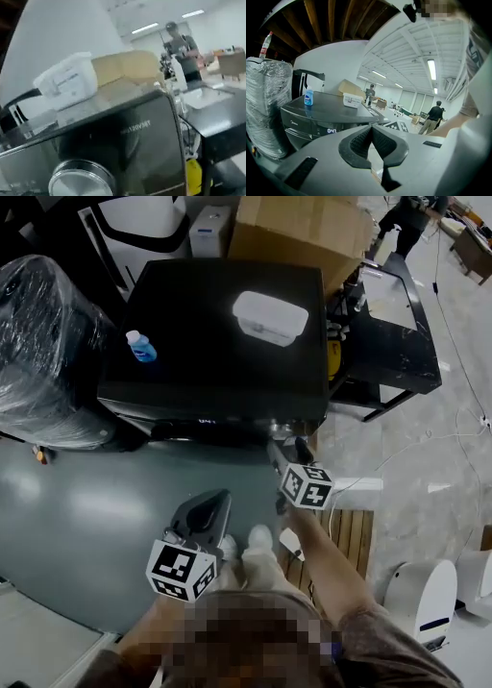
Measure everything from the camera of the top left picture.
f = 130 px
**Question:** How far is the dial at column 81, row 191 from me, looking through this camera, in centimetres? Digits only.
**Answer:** 9.4

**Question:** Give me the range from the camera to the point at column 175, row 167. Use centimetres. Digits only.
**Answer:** 11.8

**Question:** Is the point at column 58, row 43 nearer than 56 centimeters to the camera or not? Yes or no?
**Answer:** no

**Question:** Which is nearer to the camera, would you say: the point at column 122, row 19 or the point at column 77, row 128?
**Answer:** point at column 77, row 128

